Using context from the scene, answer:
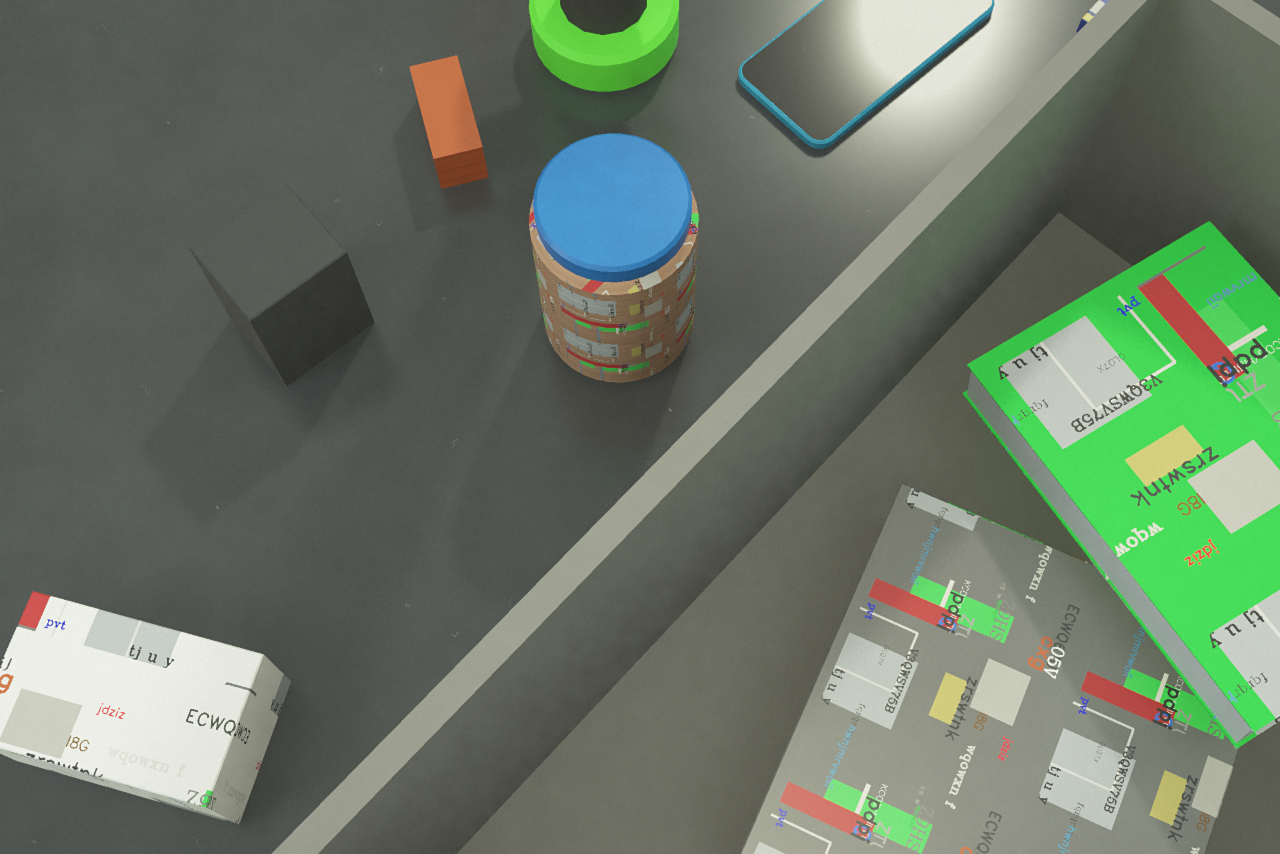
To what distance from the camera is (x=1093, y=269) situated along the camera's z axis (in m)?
0.892

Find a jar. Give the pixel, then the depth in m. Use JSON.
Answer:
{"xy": [615, 256], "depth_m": 0.751}

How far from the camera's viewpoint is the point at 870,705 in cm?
74.3

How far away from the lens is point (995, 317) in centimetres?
88.1

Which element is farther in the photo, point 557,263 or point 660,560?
point 557,263

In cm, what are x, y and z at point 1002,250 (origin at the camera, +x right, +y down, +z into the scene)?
(20.1, -9.8, 84.3)

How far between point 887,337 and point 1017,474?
14.5 centimetres

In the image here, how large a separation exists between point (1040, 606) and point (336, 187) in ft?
1.571

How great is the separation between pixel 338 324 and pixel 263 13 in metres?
0.245

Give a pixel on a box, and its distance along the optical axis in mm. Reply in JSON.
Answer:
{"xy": [137, 706], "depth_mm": 743}

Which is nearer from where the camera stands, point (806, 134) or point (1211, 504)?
point (1211, 504)

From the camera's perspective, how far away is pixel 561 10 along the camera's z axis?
92.8cm

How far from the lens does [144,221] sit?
91.6 cm

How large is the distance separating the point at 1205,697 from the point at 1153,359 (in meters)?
0.166

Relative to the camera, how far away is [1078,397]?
0.750 metres

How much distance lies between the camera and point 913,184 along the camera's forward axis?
91.9 centimetres

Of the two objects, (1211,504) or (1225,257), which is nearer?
(1211,504)

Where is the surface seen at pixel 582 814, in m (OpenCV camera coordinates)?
(-0.029, 0.198, 0.778)

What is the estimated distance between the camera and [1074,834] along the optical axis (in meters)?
0.718
